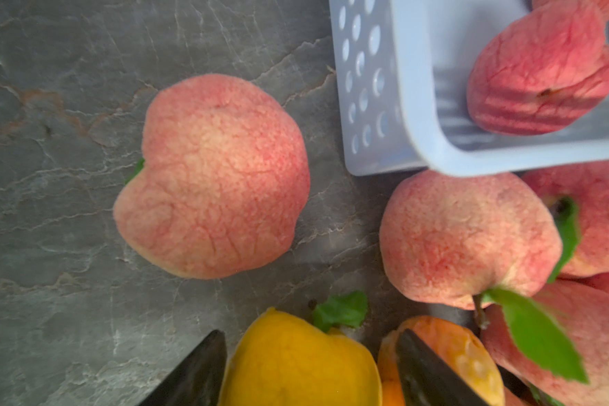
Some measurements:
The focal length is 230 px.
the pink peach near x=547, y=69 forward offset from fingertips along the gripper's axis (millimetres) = 62
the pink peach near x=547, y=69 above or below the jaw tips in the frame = above
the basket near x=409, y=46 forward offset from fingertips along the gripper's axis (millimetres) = 9
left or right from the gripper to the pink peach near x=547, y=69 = right
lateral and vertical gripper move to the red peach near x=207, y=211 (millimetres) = left: 32 / up: 55
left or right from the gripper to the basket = right
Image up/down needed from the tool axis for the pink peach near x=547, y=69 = up
